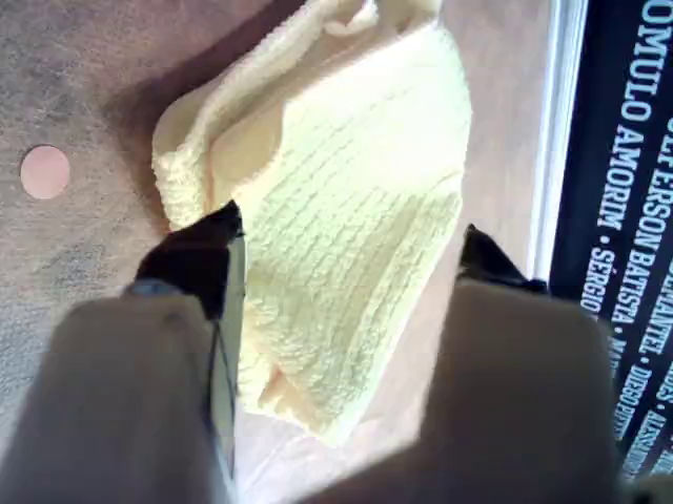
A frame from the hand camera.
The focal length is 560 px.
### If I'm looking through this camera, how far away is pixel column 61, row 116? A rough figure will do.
12 centimeters

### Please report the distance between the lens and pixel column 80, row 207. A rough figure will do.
13 centimeters

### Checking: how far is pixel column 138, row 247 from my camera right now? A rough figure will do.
15 centimeters

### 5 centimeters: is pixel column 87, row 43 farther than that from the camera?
yes

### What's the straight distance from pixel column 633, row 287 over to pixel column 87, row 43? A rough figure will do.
76 centimeters

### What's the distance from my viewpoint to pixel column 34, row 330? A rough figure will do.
13 centimeters

